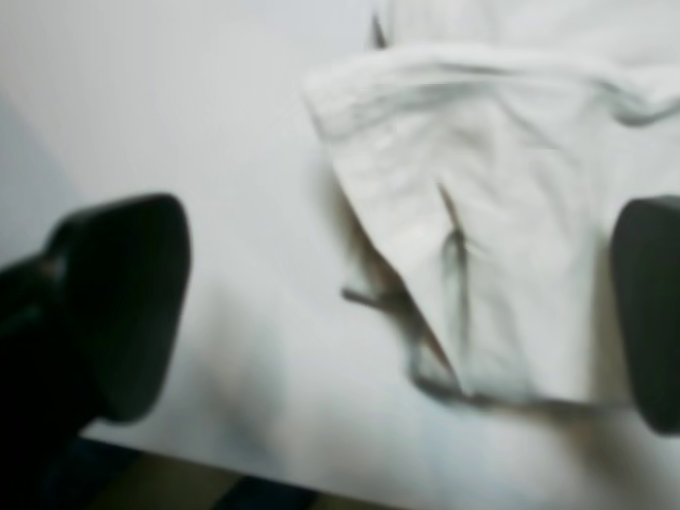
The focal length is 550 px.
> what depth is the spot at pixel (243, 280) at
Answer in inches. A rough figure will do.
Approximately 8 inches.
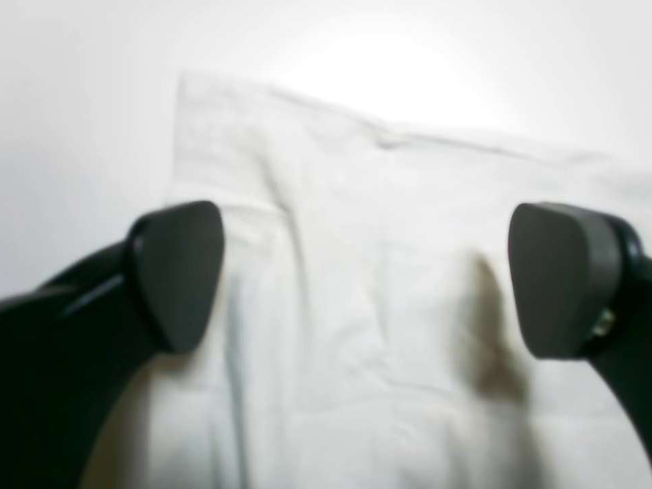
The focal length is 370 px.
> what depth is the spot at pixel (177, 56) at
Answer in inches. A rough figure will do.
Approximately 6 inches.
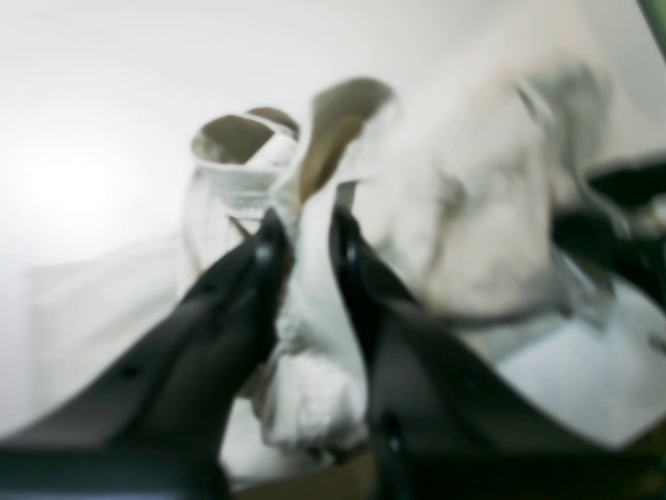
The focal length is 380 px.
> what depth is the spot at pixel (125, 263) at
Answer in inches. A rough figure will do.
Approximately 8 inches.
